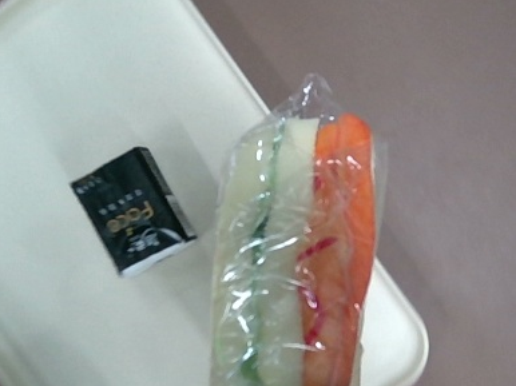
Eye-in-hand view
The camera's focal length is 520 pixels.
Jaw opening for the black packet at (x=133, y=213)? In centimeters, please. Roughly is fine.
5 cm
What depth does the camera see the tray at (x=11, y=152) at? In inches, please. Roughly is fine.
14 in
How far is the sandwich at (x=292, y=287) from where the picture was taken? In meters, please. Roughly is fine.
0.14 m
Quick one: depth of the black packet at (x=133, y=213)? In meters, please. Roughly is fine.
0.34 m
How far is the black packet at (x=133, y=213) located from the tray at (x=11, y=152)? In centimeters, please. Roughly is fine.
11 cm
